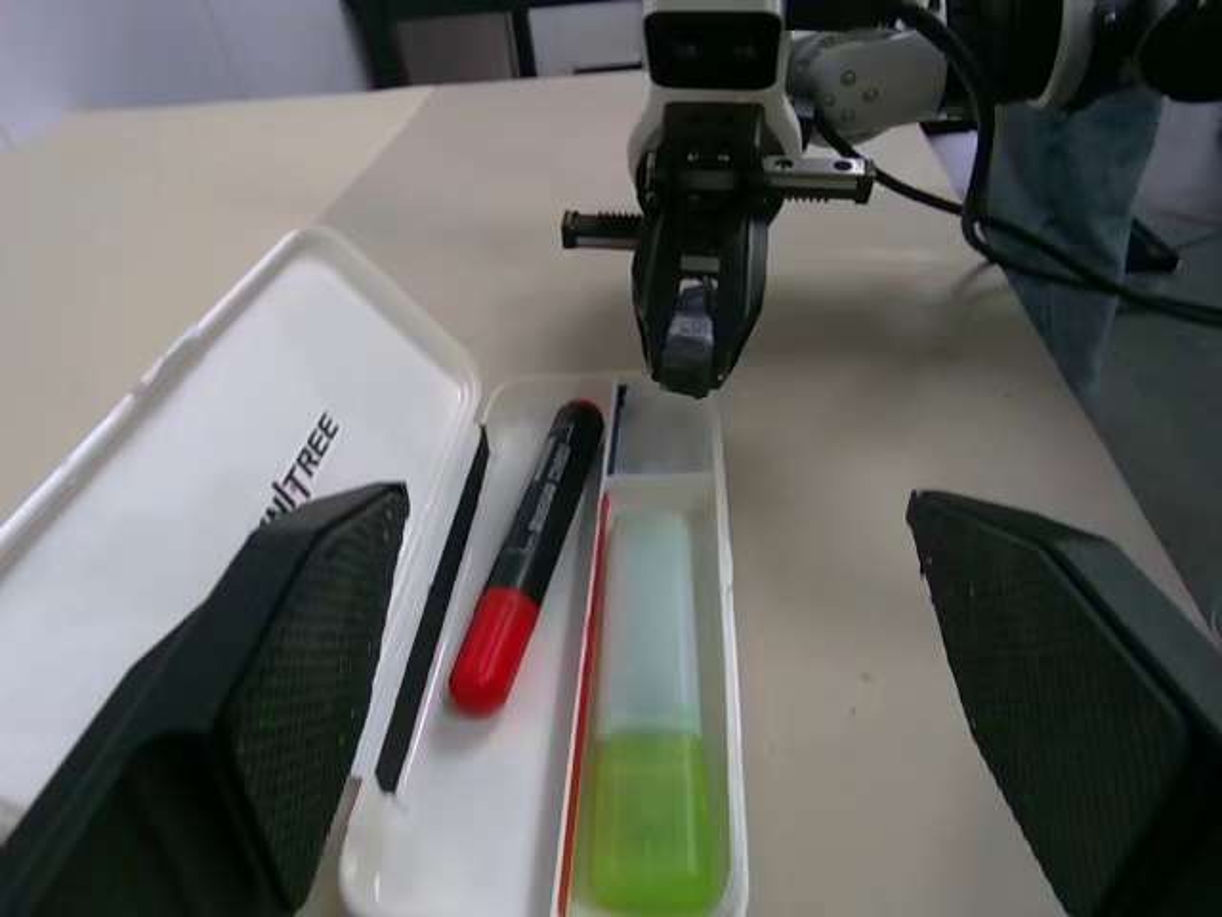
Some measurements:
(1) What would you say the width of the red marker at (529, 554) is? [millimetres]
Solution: 17mm
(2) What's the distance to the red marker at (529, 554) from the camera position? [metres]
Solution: 0.223m
